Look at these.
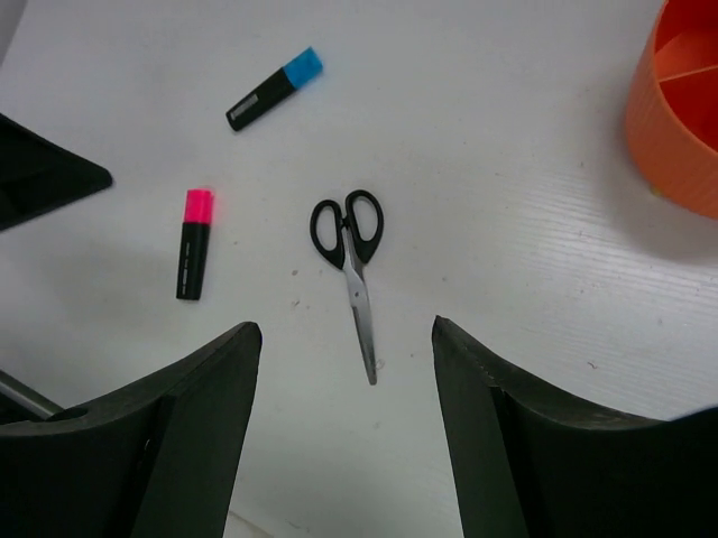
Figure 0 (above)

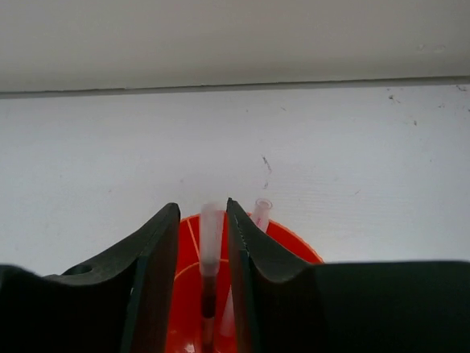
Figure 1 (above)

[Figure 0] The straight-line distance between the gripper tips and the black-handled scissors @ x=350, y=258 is 8.6 inches.
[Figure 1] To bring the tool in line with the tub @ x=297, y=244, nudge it right.
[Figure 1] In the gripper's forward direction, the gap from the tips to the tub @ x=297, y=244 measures 0.5 inches.
